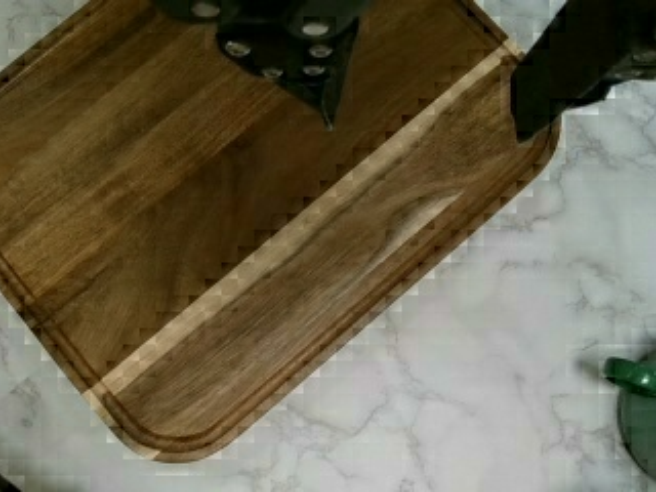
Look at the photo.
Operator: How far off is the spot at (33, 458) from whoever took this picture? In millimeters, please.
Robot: 430 mm.
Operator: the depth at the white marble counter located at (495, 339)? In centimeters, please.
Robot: 45.4 cm.
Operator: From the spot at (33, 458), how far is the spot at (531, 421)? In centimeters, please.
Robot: 34.5 cm.
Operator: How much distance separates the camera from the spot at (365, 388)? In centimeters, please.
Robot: 44.4 cm.
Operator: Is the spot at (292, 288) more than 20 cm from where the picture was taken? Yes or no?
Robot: Yes.
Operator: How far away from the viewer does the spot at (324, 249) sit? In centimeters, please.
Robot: 44.3 cm.
